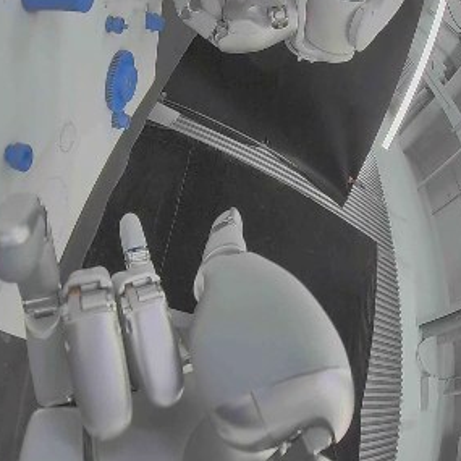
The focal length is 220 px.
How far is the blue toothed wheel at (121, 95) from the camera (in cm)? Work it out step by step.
Actual size ≈ 8.0 cm
Edge pixels: (121, 50), (121, 128)
Size in the image = 128 - 50 = 78 px
Distance = focal length · actual size / size in the image = 220 · 8.0 / 78 = 22.6 cm
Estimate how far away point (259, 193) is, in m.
0.956
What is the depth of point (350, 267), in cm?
96.8
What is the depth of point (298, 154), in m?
1.060
